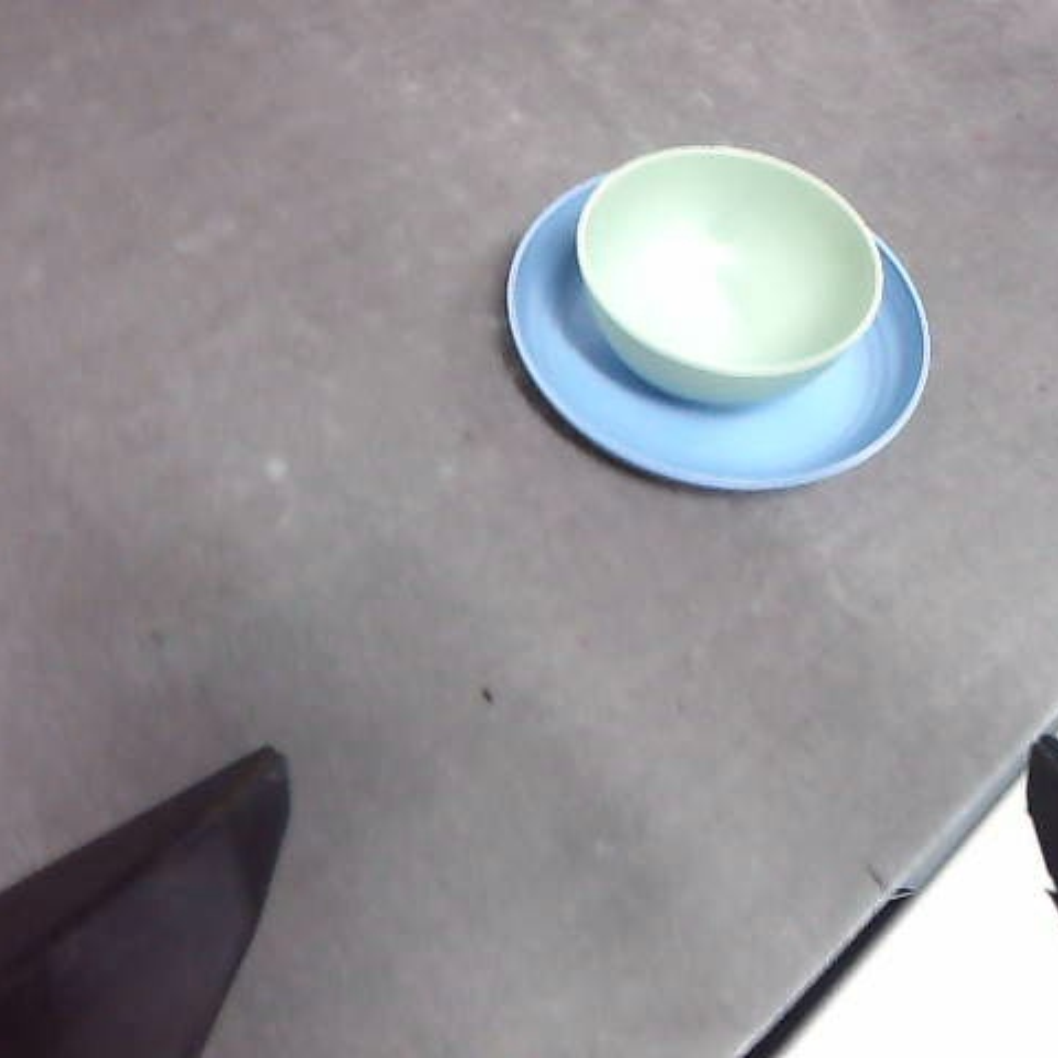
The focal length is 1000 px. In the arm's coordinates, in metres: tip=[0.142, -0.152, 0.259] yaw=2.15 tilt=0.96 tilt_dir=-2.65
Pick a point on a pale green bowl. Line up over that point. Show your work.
Pale green bowl: pixel (730, 270)
Spot straight below the gripper: (579, 1046)
Offset right in the picture ≈ 0.061 m
Offset up in the picture ≈ 0.349 m
Picture right, in the arm's axes = (cos(yaw), sin(yaw)) = (cos(2.15), sin(2.15)) = (-0.547, 0.837)
Picture up, in the arm's axes = (-sin(yaw), cos(yaw)) = (-0.837, -0.547)
Move = offset right · picture right + offset up · picture up = 0.061 · (-0.547, 0.837) + 0.349 · (-0.837, -0.547) = (-0.325, -0.140) m
New position = tip + move = (0.142, -0.152) + (-0.325, -0.140) = (-0.183, -0.292) m
Length of the move = √((-0.325)² + (-0.140)²) = 0.354 m
Lined up already (within 0.02 m)? 0.354 ≥ 0.02, so no
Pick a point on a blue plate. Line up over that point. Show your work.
Blue plate: pixel (794, 439)
Spot straight below the gripper: (579, 1046)
Offset right in the picture ≈ 0.087 m
Offset up in the picture ≈ 0.247 m
Picture right, in the arm's axes = (cos(yaw), sin(yaw)) = (cos(2.15), sin(2.15)) = (-0.547, 0.837)
Picture up, in the arm's axes = (-sin(yaw), cos(yaw)) = (-0.837, -0.547)
Move = offset right · picture right + offset up · picture up = 0.087 · (-0.547, 0.837) + 0.247 · (-0.837, -0.547) = (-0.254, -0.062) m
New position = tip + move = (0.142, -0.152) + (-0.254, -0.062) = (-0.112, -0.214) m
Length of the move = √((-0.254)² + (-0.062)²) = 0.261 m
Lined up already (within 0.02 m)? 0.261 ≥ 0.02, so no
